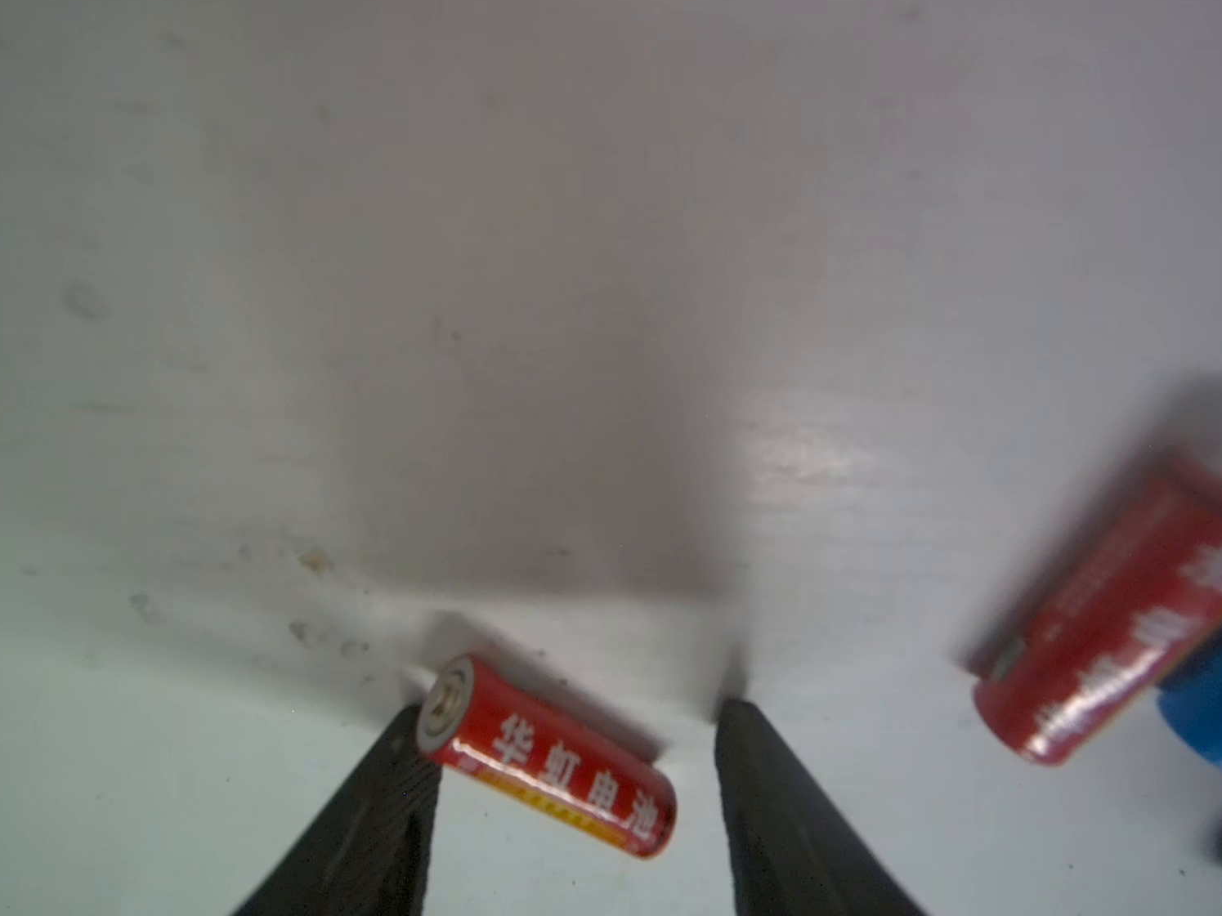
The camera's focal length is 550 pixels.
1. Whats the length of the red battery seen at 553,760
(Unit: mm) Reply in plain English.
I'd put the red battery seen at 553,760 at 49 millimeters.
